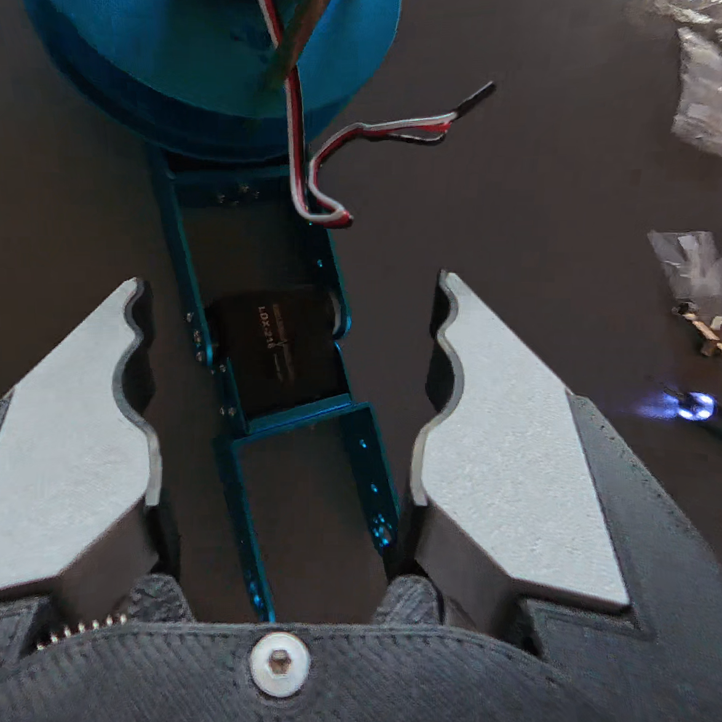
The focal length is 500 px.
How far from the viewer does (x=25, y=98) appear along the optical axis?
0.503 ft

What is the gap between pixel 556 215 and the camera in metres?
0.274

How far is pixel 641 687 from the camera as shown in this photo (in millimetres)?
59

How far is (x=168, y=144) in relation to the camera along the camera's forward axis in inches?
5.78

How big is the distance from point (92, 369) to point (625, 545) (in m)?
0.091

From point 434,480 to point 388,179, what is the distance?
179 mm

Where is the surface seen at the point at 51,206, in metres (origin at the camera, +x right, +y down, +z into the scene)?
(-0.109, -0.054, 0.156)

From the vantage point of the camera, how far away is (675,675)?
0.061m

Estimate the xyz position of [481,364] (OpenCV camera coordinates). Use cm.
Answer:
(2.2, 0.0, 10.1)

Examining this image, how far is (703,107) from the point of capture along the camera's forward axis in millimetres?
332

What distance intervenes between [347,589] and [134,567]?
5.82 inches

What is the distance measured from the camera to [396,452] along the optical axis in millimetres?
218

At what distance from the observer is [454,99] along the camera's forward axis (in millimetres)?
247

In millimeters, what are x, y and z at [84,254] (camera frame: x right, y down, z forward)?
(-99, -38, 161)

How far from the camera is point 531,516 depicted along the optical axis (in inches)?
2.93

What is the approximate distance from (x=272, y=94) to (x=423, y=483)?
0.390 ft
